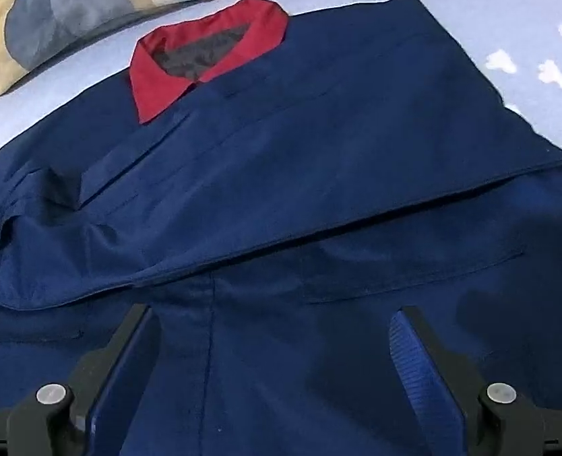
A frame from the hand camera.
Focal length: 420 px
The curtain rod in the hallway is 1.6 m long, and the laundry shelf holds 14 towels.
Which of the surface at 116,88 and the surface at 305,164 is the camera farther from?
The surface at 116,88

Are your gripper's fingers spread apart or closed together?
Spread apart, so open.

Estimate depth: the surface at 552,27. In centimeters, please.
29.2 cm

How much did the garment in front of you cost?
I can't tell from the photo.

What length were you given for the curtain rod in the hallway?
The curtain rod in the hallway is 1.6 m long.

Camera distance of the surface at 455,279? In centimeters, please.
20.3 cm

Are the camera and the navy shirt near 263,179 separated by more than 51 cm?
Nope

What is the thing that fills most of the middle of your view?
It is a piece of dark blue clothing.

